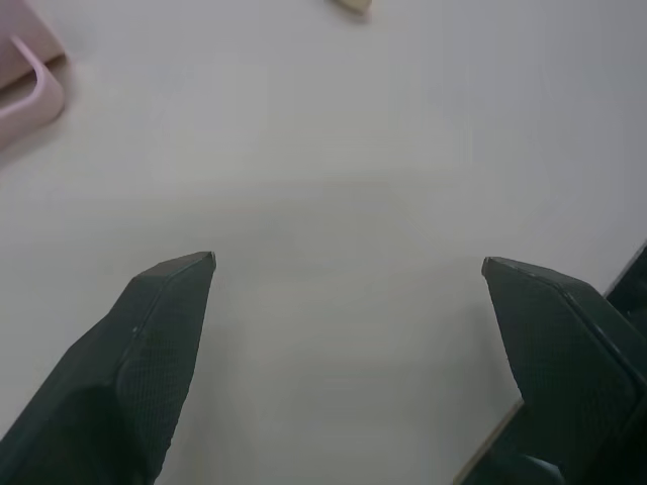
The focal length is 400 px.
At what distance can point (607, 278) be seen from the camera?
11.2 cm

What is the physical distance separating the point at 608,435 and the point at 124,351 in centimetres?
7.3

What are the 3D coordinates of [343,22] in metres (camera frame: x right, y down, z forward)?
(0.008, -0.089, 0.158)

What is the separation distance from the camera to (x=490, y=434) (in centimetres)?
9.0

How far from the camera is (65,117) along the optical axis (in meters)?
0.146

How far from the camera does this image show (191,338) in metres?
0.085

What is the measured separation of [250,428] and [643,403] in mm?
75

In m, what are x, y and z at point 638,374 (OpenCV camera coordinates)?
(0.044, 0.018, 0.055)

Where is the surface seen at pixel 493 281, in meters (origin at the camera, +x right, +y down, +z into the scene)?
(0.041, 0.009, 0.096)

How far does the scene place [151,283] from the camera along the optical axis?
0.236ft

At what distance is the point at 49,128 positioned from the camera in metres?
0.145

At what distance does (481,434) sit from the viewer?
0.092 metres

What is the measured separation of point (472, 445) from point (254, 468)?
1.98 inches

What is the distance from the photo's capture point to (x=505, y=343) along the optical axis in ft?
0.292

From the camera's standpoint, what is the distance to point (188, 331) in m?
0.083
